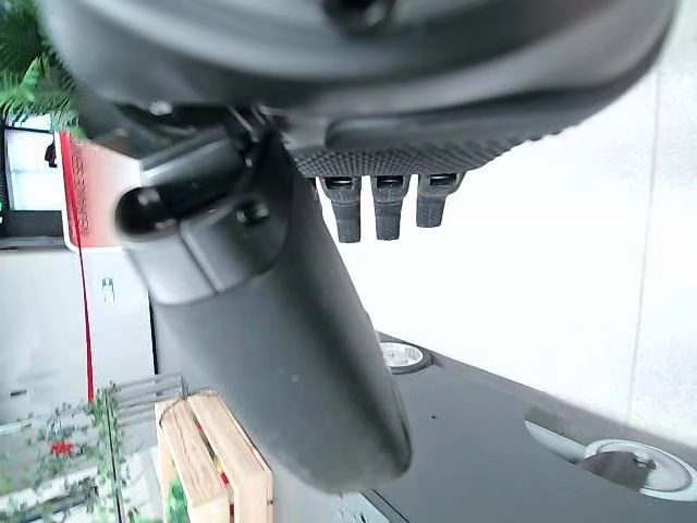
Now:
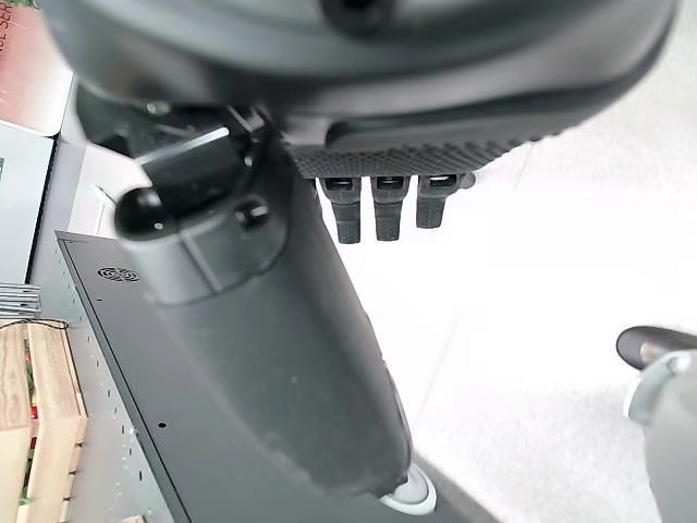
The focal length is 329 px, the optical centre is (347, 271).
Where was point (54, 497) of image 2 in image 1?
out of view
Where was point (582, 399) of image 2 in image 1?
out of view
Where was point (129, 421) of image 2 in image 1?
hidden
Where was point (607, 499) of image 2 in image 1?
out of view
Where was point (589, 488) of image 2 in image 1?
out of view
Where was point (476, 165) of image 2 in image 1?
on the gripper
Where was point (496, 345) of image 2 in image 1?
out of view
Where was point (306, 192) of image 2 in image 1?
on the gripper
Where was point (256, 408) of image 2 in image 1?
on the gripper
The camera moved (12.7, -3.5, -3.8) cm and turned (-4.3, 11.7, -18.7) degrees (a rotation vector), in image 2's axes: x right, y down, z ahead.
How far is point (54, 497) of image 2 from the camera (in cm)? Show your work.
In image 1: out of view, so can't triangulate
Depth ≈ 64.6 cm
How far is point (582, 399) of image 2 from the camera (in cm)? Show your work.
In image 1: out of view, so can't triangulate
Depth ≈ 47.8 cm
